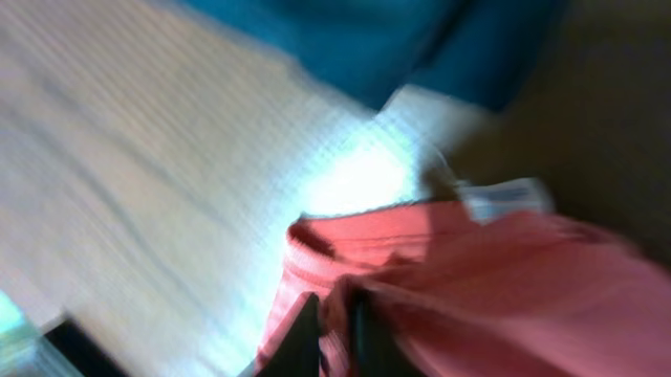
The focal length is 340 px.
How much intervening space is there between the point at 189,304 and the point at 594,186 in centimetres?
21.7

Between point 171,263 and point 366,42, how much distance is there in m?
0.192

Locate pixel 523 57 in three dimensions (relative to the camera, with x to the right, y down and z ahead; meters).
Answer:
(0.057, -0.041, 0.104)

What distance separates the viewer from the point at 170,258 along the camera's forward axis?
0.204 meters

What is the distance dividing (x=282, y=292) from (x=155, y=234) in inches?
3.46

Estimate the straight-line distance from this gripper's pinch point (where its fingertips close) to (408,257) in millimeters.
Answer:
51

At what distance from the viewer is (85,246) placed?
236 mm

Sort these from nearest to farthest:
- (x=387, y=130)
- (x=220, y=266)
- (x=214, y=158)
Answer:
1. (x=387, y=130)
2. (x=214, y=158)
3. (x=220, y=266)

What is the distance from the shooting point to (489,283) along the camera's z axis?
120 millimetres

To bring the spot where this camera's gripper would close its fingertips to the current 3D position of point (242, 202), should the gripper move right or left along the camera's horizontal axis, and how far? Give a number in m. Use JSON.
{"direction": "left", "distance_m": 0.046}

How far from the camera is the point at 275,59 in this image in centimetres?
13.7

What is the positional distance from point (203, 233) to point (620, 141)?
18.4 centimetres

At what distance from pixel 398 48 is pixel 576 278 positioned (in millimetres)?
97

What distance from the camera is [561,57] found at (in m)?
0.102

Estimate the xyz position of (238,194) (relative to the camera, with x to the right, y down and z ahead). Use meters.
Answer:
(-0.049, 0.003, 0.167)

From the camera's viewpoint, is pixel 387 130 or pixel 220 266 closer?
pixel 387 130

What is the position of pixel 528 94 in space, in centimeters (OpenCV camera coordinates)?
(6.1, -3.0, 10.8)

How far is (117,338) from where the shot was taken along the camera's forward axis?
26.2 centimetres

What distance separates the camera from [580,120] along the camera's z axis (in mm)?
105

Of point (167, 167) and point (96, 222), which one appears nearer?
point (167, 167)

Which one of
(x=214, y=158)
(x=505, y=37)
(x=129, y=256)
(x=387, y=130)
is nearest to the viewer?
(x=505, y=37)

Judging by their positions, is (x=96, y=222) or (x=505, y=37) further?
(x=96, y=222)

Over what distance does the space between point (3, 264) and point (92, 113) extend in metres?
0.217

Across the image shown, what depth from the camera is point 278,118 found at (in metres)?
0.145

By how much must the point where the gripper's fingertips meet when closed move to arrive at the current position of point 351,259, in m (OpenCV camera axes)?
(0.007, -0.003, 0.054)

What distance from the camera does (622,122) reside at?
101 mm

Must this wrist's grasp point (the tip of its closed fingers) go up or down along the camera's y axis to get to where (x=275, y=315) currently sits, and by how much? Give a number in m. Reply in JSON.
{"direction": "down", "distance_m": 0.036}
